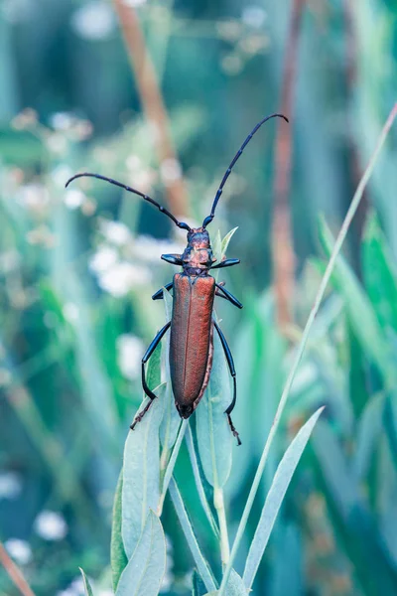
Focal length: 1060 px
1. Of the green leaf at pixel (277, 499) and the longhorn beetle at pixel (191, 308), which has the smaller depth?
the green leaf
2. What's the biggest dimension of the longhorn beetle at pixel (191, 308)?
about 46 millimetres
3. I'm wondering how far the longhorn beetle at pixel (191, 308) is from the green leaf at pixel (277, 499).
about 37 millimetres
